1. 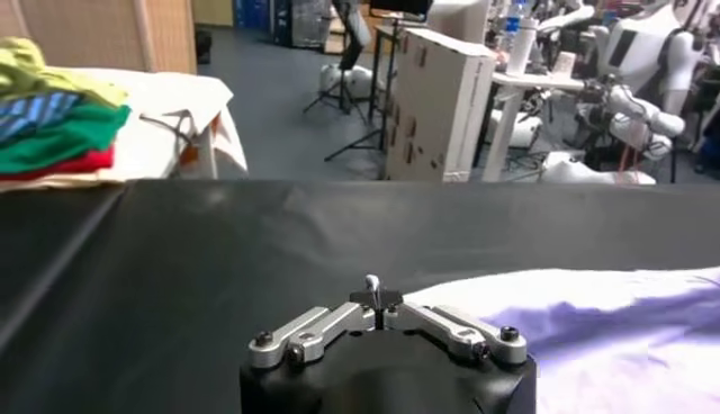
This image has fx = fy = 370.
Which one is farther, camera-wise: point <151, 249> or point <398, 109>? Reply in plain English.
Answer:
Point <398, 109> is further away.
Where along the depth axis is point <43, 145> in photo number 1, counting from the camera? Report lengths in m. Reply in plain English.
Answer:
0.46 meters.
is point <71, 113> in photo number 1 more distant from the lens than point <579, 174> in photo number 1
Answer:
No
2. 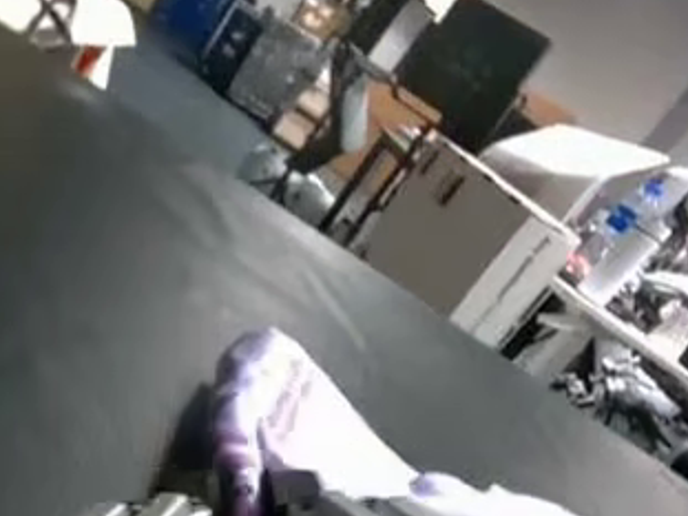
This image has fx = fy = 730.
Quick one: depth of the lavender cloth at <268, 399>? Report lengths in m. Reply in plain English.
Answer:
Its depth is about 0.27 meters.
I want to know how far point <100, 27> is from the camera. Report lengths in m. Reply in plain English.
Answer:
0.91 meters, roughly.
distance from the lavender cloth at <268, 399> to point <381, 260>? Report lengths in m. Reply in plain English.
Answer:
That's roughly 1.57 meters.
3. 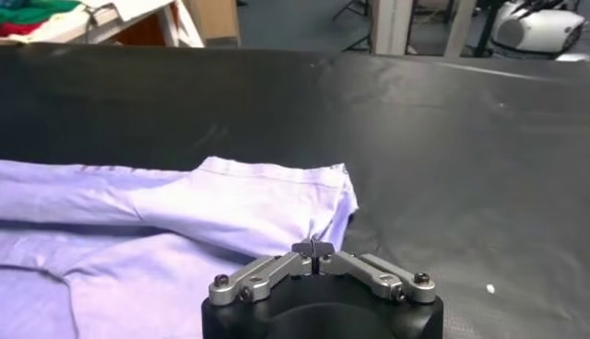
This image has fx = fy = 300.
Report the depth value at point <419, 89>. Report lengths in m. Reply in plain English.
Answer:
Looks like 0.44 meters.
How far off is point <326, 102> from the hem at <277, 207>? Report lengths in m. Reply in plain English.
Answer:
~0.21 meters
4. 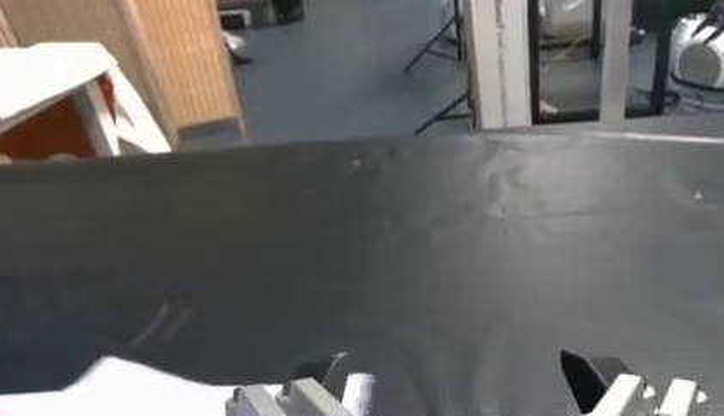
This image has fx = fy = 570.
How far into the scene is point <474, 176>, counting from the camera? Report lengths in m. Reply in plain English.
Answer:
That's 0.47 meters.
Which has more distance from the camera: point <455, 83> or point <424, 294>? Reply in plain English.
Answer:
Point <455, 83>, I'd say.
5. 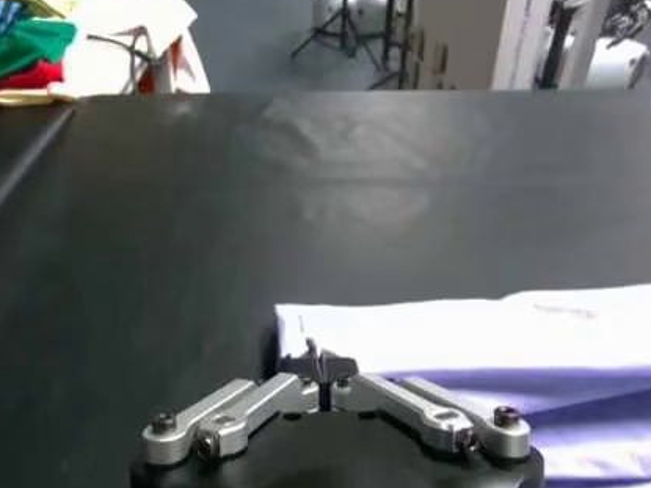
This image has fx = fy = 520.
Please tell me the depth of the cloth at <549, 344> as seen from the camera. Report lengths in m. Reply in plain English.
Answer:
It's about 0.27 meters away.
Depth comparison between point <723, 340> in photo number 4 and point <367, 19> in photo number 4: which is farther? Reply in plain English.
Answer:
Point <367, 19> in photo number 4 is the more distant one.
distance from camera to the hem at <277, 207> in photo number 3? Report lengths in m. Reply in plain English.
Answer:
The depth is 0.27 meters.
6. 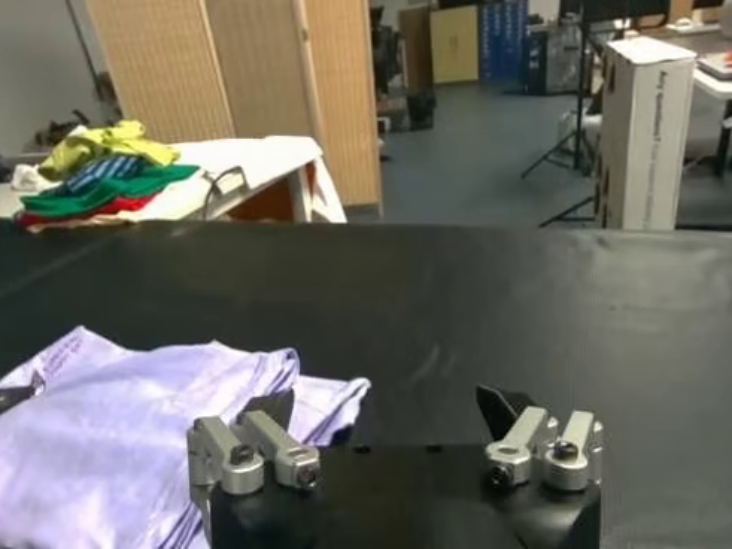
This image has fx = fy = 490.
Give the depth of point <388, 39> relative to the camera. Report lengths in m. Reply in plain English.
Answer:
About 5.75 meters from the camera.
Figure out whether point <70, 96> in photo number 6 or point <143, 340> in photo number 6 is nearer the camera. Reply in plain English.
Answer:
Point <143, 340> in photo number 6.
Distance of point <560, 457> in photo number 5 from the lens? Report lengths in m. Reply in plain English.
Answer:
It's 0.25 meters away.
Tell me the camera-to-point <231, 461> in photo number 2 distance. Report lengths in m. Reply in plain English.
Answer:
Its depth is about 0.24 meters.
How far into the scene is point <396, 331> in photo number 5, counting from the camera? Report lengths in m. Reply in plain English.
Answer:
Point <396, 331> in photo number 5 sits about 0.27 meters away.
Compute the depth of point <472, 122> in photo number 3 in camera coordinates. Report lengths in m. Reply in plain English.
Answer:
0.38 meters.
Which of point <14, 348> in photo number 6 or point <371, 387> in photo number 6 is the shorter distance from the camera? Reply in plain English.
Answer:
It's point <371, 387> in photo number 6.
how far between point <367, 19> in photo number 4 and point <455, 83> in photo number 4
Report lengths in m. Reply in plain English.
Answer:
About 1.71 meters, straight-line.
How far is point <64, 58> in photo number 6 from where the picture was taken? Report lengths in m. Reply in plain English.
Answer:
4.68 meters.
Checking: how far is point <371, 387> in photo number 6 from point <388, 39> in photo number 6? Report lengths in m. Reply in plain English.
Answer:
Straight line: 6.08 meters.
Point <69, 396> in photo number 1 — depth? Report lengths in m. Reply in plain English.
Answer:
0.26 meters, roughly.
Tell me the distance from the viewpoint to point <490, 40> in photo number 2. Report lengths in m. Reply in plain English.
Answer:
Roughly 2.20 meters from the viewpoint.
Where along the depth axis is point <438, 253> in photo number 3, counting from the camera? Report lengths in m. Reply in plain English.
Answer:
0.25 meters or so.
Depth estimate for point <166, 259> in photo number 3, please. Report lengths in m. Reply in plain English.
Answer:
I'd say 0.26 meters.
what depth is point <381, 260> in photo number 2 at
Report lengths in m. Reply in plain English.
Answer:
The depth is 1.83 meters.
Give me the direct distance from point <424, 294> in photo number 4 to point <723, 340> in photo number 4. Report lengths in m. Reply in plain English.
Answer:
Close to 0.17 meters.
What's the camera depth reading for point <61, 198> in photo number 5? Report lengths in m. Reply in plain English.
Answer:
0.41 meters.
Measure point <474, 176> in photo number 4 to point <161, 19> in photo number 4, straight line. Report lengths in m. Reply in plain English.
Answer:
approx 2.33 meters
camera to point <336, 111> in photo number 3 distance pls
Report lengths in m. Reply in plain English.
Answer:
Point <336, 111> in photo number 3 sits about 0.41 meters away.
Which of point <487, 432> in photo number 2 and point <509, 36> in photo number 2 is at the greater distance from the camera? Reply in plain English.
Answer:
Point <509, 36> in photo number 2, it's more distant.
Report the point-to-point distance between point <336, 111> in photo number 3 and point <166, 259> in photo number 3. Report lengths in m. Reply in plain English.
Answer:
About 0.28 meters apart.
